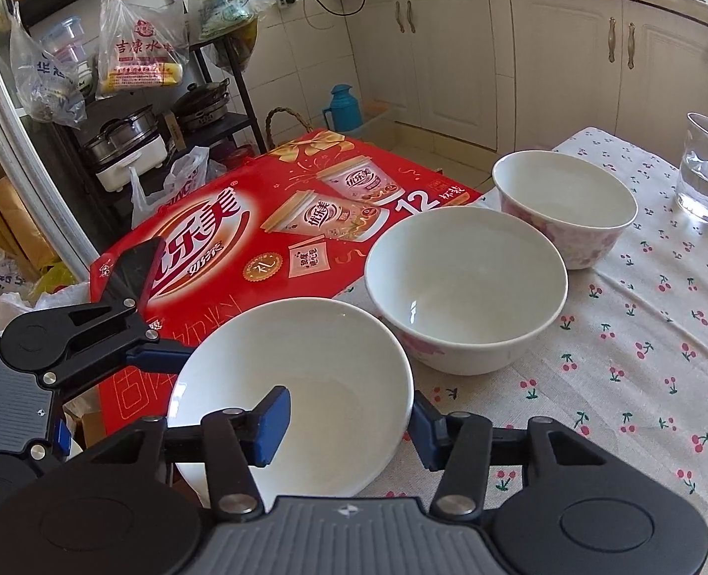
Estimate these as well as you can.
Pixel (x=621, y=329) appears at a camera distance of 0.198 metres.
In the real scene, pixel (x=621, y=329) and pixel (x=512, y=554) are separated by 0.220 metres, point to point.
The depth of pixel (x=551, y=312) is 0.163 metres.
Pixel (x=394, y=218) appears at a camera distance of 0.361 metres.
